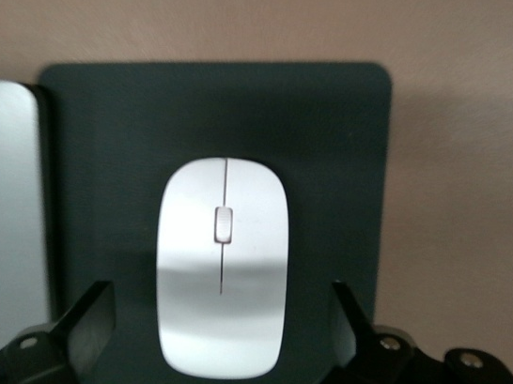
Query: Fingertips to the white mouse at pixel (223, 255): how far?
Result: 0.8 inches
